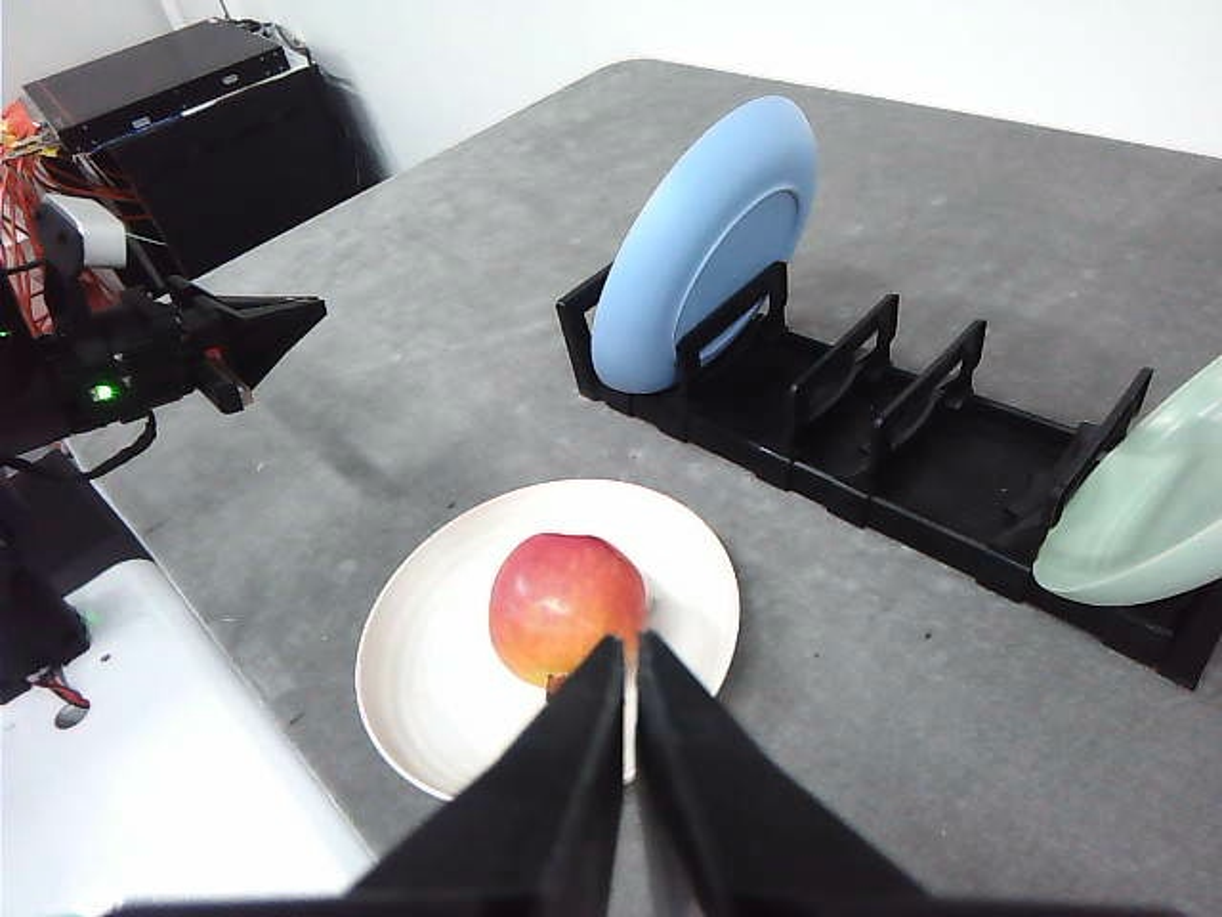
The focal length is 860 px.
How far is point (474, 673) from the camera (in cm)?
45.4
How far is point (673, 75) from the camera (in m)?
1.030
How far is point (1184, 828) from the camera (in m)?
0.348
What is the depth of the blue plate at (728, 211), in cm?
49.5
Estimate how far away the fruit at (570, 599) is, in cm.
40.6
